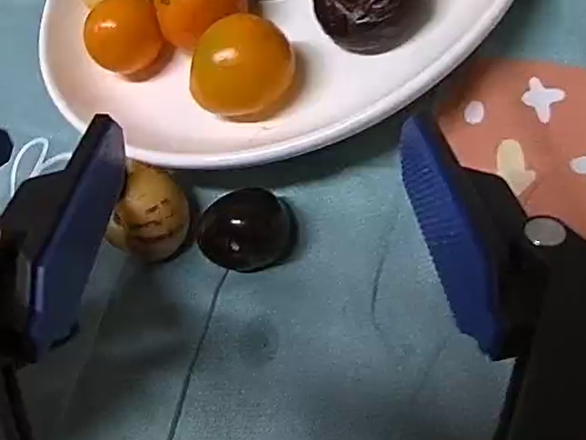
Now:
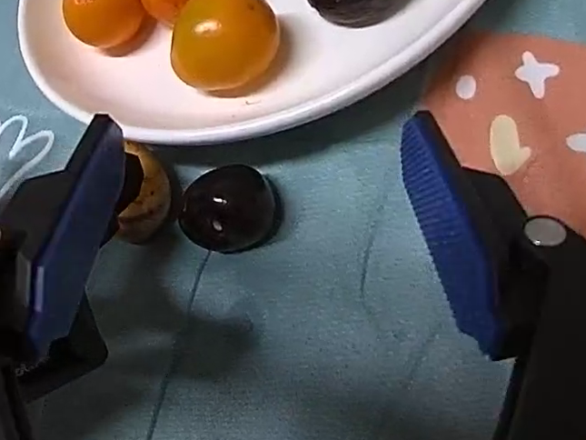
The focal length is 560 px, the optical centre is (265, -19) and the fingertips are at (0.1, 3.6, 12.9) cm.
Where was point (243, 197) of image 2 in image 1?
[260, 219]
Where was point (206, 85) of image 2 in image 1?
[224, 111]
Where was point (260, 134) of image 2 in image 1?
[276, 158]
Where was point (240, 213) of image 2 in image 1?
[257, 235]
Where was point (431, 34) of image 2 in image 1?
[441, 61]
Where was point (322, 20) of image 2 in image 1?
[335, 47]
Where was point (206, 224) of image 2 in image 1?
[224, 244]
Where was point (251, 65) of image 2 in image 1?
[267, 92]
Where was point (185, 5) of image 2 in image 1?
[203, 34]
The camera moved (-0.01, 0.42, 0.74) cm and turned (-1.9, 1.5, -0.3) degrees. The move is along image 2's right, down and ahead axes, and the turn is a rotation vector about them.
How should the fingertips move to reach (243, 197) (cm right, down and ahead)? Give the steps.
In image 1: (260, 219)
Lens distortion: too large to triangulate
Depth by eye: about 16.0 cm
Right of the camera: about -0.7 cm
Down from the camera: about 6.5 cm
From the fingertips = (right, down, depth) - fingertips = (-0.7, 6.5, 16.0) - (0.1, 3.6, 12.9) = (-0.8, 2.9, 3.1) cm
If I closed now, would that point be between the fingertips? no
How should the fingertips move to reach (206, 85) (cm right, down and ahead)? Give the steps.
In image 1: (224, 111)
Lens distortion: small
Corrected for the turn = (224, 111) rotated by (1.9, -1.5, 0.3) degrees = (209, 92)
Parallax in y = 92 - 85 = 7 px, too small to triangulate
Depth by eye: about 20.1 cm
Right of the camera = (x - centre x) * depth / focal length = (206 - 265) * 20.1 / 560 = -2.1 cm
Down from the camera = (y - centre y) * depth / focal length = (85 - (-19)) * 20.1 / 560 = 3.7 cm
From the fingertips = (right, down, depth) - fingertips = (-2.1, 3.7, 20.1) - (0.1, 3.6, 12.9) = (-2.2, 0.1, 7.2) cm
If I closed now, would that point be between the fingertips? no
